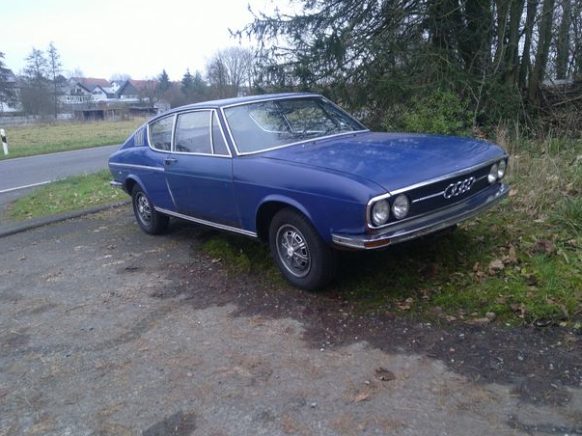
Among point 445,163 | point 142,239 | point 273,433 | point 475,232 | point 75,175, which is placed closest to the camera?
point 273,433

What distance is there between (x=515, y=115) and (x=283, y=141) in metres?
5.48

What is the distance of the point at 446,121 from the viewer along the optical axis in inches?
326

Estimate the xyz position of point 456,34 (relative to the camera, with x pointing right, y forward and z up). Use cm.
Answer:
(292, 902, 325)

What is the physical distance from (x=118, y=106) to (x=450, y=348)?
245ft

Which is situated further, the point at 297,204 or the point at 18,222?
the point at 18,222

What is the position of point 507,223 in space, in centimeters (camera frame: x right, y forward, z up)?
(217, 511, -5)

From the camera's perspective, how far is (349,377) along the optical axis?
310cm

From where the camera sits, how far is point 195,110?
5.53 metres

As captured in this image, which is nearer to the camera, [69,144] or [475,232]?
[475,232]

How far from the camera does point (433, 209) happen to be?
12.9 feet

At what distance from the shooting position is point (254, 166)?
4481 mm

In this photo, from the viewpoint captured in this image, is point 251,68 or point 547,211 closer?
point 547,211

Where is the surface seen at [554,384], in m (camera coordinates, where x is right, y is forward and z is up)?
(1.48, 2.86, -0.94)

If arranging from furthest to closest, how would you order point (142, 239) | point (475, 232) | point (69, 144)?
point (69, 144) → point (142, 239) → point (475, 232)

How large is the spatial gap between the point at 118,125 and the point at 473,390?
43.3 m

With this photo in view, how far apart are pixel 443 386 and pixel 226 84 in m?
19.7

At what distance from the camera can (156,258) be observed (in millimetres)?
5797

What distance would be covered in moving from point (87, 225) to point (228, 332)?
4715 millimetres

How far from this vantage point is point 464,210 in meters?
4.06

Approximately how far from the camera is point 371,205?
11.6 ft

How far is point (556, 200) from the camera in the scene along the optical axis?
206 inches

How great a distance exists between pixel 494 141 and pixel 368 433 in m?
6.56
